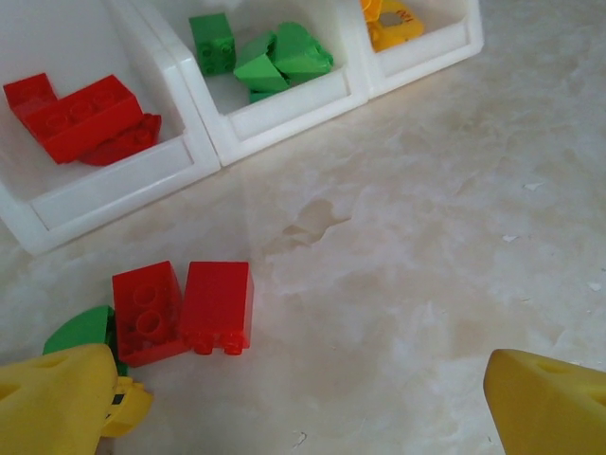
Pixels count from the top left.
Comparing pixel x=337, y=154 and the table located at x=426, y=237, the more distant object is pixel x=337, y=154.
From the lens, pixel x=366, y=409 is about 190 millimeters away.
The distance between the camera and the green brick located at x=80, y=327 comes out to 181 millimeters.
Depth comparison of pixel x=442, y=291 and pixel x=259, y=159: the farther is pixel x=259, y=159.
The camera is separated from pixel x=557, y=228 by 247 millimeters.
